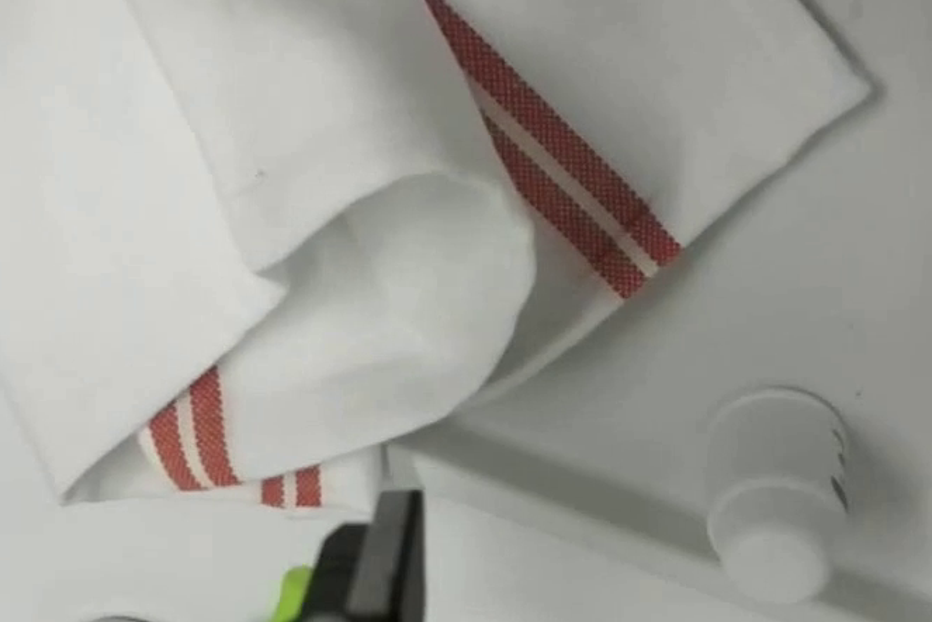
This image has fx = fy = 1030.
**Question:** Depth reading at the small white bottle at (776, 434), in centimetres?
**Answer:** about 31.6 cm

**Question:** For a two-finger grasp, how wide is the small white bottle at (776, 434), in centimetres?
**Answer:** about 3.8 cm

